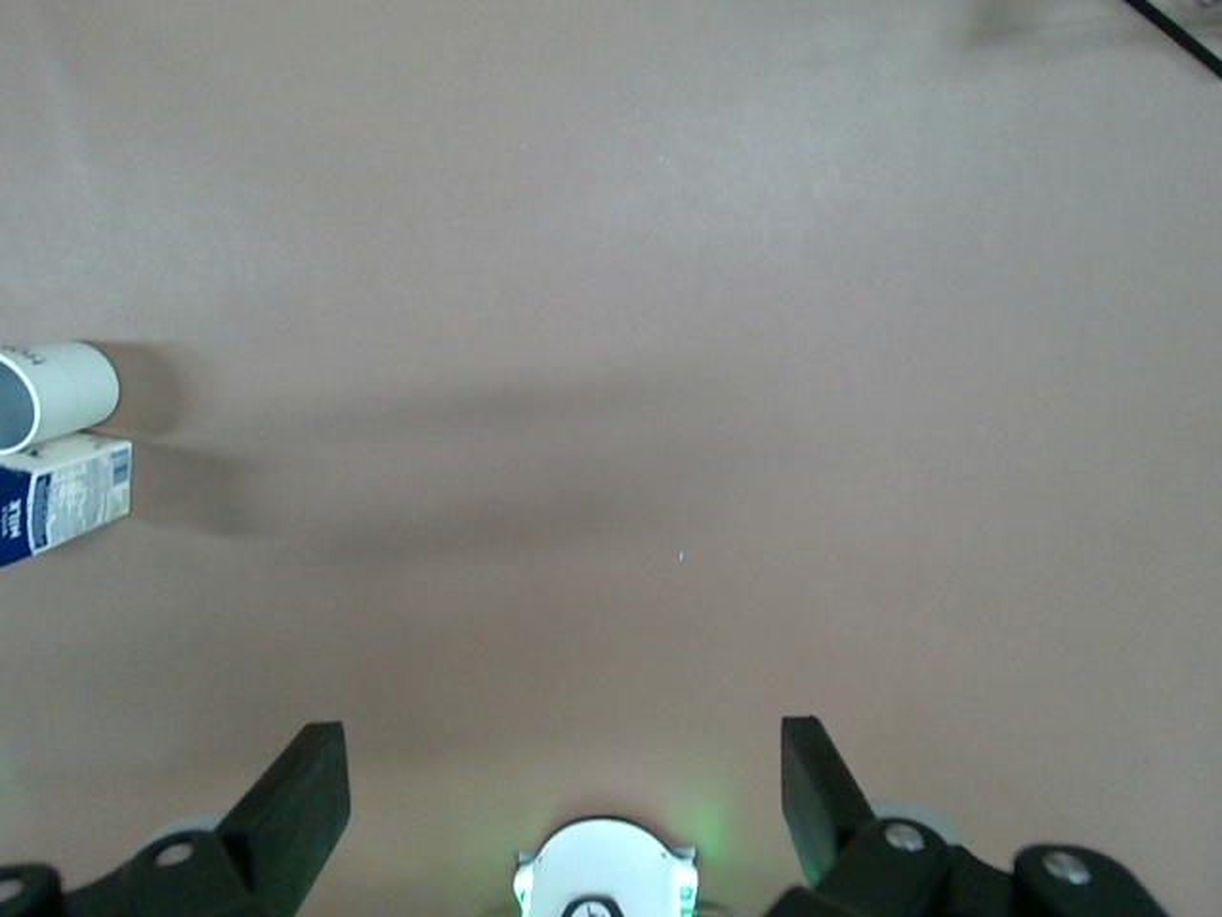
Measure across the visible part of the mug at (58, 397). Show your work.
Real size ≈ 7.5 cm
Edges: (53, 345), (62, 436)
Size in pixels = sqrt((62 - 53)^2 + (436 - 345)^2) = 91 px
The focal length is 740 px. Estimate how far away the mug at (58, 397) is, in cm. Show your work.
Distance from the camera = focal length * real size / size in pixels = 740 * 7.5 / 91 = 61.0 cm
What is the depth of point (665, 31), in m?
0.550
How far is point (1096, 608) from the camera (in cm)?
65.2
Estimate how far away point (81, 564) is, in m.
0.704
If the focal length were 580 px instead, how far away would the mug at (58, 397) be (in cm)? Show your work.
Distance from the camera = focal length * real size / size in pixels = 580 * 7.5 / 91 = 47.8 cm
